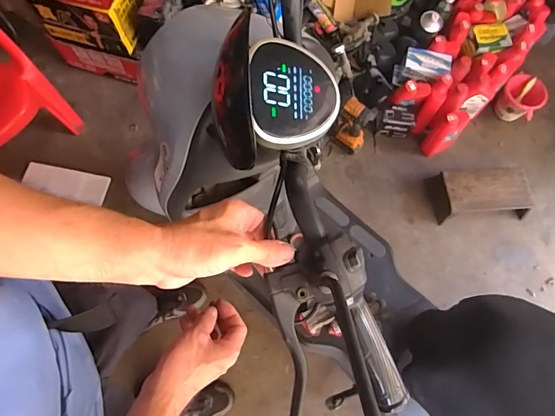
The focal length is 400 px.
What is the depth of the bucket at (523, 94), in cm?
157.7
